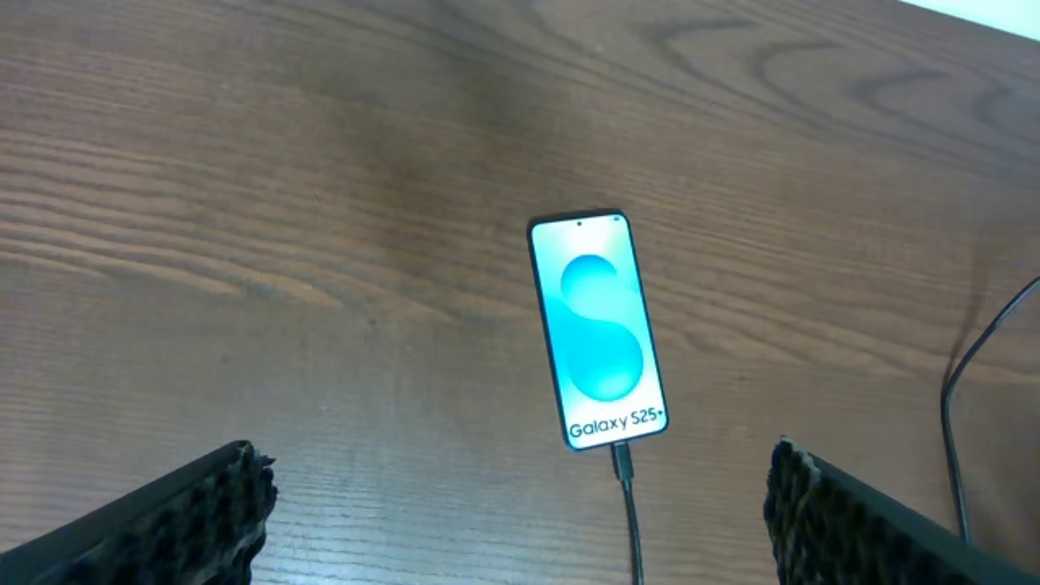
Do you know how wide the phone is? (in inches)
~2.9 inches
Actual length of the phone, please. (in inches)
~6.2 inches
